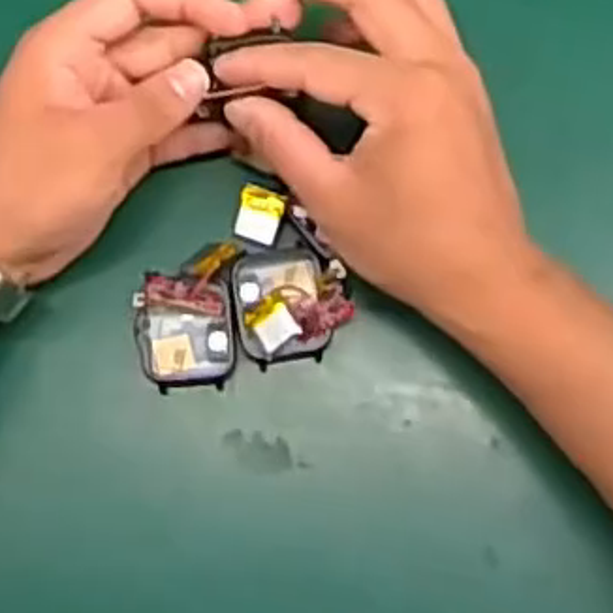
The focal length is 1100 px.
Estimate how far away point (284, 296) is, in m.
0.43
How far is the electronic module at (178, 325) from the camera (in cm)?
44.1
